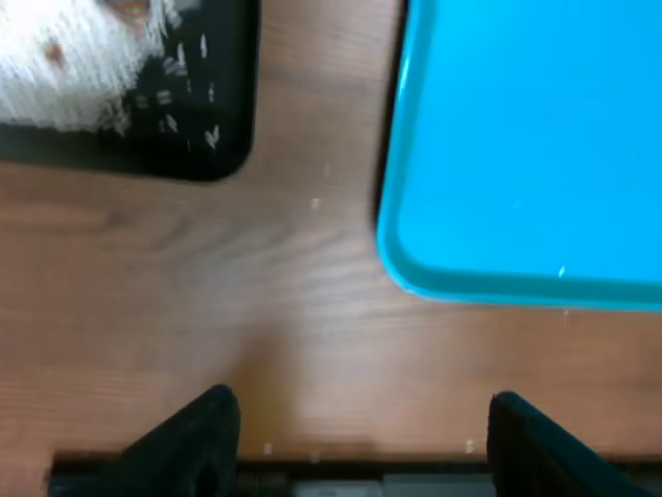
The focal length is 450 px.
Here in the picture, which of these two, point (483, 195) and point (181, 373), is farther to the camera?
point (181, 373)

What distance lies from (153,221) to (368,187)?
12.8cm

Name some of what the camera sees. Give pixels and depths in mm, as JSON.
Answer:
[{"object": "black tray", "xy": [206, 102], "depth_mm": 240}, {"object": "rice", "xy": [35, 69], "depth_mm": 228}]

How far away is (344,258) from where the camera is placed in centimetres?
28.9

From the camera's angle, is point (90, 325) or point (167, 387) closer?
point (90, 325)

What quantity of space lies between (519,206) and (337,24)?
153 mm

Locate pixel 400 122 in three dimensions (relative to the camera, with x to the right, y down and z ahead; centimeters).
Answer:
(3.8, -6.8, 24.1)

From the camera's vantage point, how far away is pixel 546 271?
0.299 m

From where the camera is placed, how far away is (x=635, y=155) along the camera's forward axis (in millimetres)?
264

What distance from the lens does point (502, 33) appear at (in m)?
0.230

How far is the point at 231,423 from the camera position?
94mm

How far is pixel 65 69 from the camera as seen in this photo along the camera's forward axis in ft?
0.750

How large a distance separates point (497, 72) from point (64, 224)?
260mm

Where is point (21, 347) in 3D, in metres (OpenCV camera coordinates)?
(-0.201, 0.065, 0.306)

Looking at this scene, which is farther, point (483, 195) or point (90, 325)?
point (90, 325)

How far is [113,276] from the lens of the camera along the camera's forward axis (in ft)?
0.940

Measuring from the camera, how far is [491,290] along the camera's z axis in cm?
29.1

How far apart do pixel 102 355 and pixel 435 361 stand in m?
0.233
